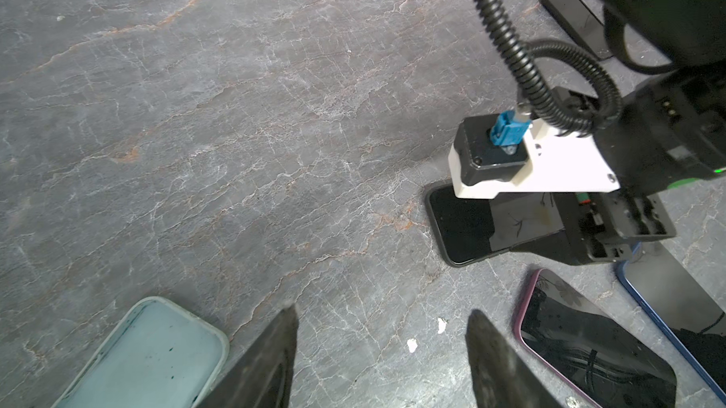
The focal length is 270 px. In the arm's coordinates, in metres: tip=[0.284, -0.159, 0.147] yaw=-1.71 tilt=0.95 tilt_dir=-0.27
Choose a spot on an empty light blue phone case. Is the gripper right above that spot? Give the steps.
Empty light blue phone case: pixel (148, 349)
Where the gripper would land: (347, 317)
Error right in the image: about -0.139 m
Error up in the image: about -0.017 m
Image right, in the arm's axes = (cos(yaw), sin(yaw)) = (cos(-1.71), sin(-1.71)) = (-0.139, -0.990)
Image up, in the arm's axes = (-sin(yaw), cos(yaw)) = (0.990, -0.139)
Move = error right * image right + error up * image up = -0.139 * (-0.139, -0.990) + (-0.017) * (0.990, -0.139) = (0.002, 0.140) m
Goal = tip + move = (0.284, -0.159) + (0.002, 0.140) = (0.286, -0.019) m
Distance to move = sqrt(0.002^2 + 0.140^2) = 0.140 m
Lined up (within 0.02 m)? 0.140 >= 0.02, so no
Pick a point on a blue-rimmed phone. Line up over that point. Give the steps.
Blue-rimmed phone: pixel (674, 295)
Where the gripper would land: (347, 317)
Error right in the image: about 0.332 m
Error up in the image: about 0.016 m
Image right, in the arm's axes = (cos(yaw), sin(yaw)) = (cos(-1.71), sin(-1.71)) = (-0.139, -0.990)
Image up, in the arm's axes = (-sin(yaw), cos(yaw)) = (0.990, -0.139)
Move = error right * image right + error up * image up = 0.332 * (-0.139, -0.990) + 0.016 * (0.990, -0.139) = (-0.030, -0.331) m
Goal = tip + move = (0.284, -0.159) + (-0.030, -0.331) = (0.254, -0.490) m
Distance to move = sqrt((-0.030)^2 + (-0.331)^2) = 0.332 m
Lined up before moving (within 0.02 m)? 0.332 >= 0.02, so no
